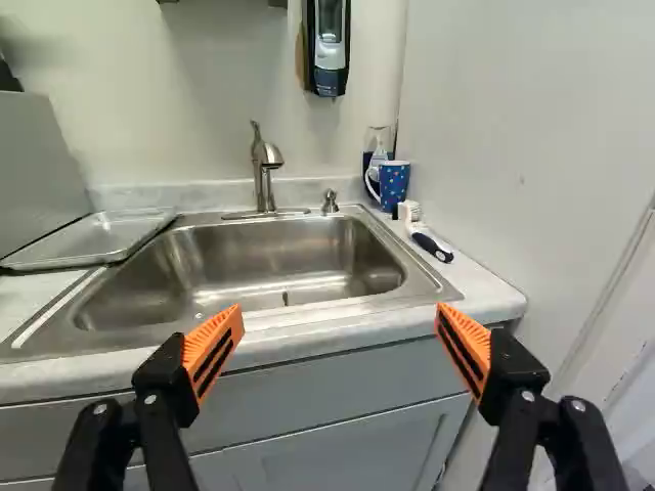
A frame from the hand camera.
What's the distance to the spotted blue mug at [392, 183] from the camera position? [inches] Answer: About 27.4 inches
Depth of the soap dispenser at [330, 47] from the viewer? [inches] Answer: About 23.6 inches
Estimate how far from the lens the brush at [430, 243] is. [inches] Answer: About 19.7 inches
